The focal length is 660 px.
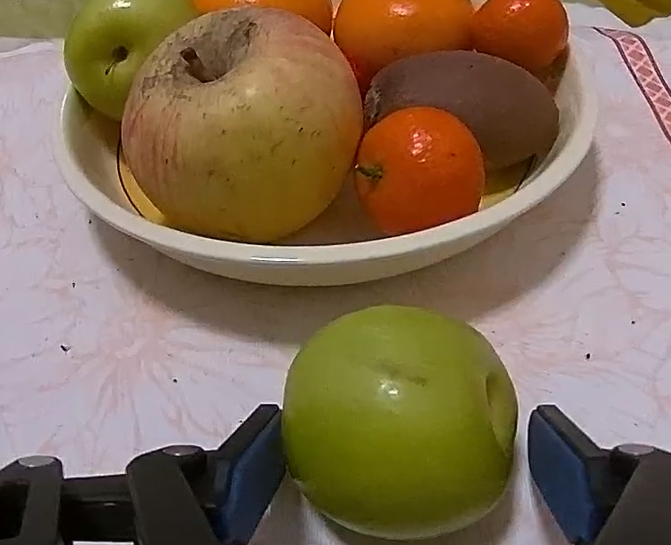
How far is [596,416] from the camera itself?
171 millimetres

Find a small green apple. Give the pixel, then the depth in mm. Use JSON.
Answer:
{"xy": [123, 36], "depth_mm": 209}

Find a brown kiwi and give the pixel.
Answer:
(465, 106)

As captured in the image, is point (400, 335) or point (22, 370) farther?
point (22, 370)

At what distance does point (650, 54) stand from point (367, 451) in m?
0.27

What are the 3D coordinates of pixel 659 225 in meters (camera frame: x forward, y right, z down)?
(0.218, 0.116, -0.017)

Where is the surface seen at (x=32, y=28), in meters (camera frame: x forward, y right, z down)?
(0.710, -0.376, -0.292)

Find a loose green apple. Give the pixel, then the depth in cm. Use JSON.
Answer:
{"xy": [398, 421], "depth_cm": 11.2}

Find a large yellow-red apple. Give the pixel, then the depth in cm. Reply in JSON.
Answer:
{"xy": [241, 125], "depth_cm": 16.6}

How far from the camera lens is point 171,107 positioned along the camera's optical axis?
0.557 feet

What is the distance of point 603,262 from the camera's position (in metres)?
0.21

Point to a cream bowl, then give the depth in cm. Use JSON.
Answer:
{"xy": [251, 257], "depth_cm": 16.8}

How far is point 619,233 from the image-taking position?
21.7 centimetres

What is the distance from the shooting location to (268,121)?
16.7 cm

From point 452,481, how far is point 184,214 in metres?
0.11

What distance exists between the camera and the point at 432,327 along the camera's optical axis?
4.91 inches

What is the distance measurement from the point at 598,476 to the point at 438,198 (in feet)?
0.33

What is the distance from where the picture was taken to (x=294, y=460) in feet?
0.41

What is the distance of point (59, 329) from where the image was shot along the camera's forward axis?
199 mm

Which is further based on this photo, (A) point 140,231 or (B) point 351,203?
(B) point 351,203

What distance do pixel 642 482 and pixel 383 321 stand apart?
0.06 m

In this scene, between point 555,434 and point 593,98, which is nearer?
point 555,434
